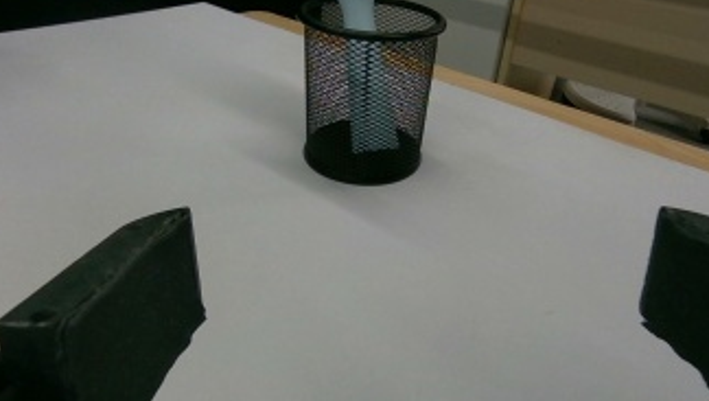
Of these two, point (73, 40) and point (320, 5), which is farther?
point (73, 40)

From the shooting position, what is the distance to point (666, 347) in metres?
0.206

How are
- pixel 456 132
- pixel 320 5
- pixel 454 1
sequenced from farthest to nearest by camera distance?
pixel 454 1 → pixel 456 132 → pixel 320 5

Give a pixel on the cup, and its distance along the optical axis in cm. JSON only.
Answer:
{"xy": [370, 90], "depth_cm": 27.2}

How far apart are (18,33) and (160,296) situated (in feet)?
1.895

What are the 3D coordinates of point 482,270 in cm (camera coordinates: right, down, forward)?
(6.7, 3.6, 24.5)

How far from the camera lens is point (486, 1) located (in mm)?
1404

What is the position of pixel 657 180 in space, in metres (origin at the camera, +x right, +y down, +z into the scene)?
(0.219, -0.014, 0.332)

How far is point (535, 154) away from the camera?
35.6cm

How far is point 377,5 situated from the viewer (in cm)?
31.6

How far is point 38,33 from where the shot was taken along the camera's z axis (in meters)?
0.521

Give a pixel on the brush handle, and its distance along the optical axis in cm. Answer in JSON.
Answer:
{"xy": [359, 9], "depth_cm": 30.3}

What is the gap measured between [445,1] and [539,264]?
4.670 feet

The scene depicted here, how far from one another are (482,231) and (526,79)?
153.3 centimetres

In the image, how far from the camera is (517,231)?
10.77 inches

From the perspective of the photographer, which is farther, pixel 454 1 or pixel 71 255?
pixel 454 1

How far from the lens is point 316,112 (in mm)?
298

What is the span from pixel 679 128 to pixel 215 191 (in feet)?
6.708

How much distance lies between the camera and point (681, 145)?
16.67 inches
